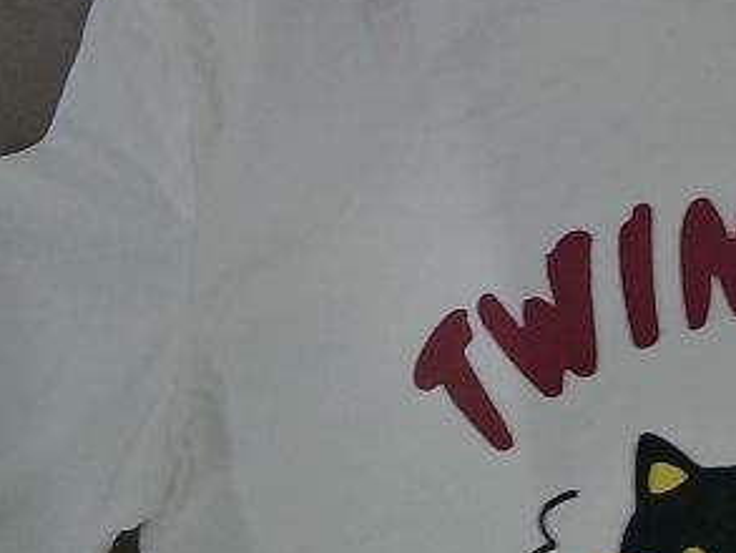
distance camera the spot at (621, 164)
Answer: 372 mm
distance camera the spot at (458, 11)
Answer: 402 mm
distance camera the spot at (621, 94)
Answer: 372 mm
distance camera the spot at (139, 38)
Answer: 475 mm
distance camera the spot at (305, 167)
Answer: 436 mm
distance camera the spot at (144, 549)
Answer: 476 mm
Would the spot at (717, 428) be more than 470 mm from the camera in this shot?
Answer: no
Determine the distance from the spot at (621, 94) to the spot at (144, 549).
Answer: 259 mm
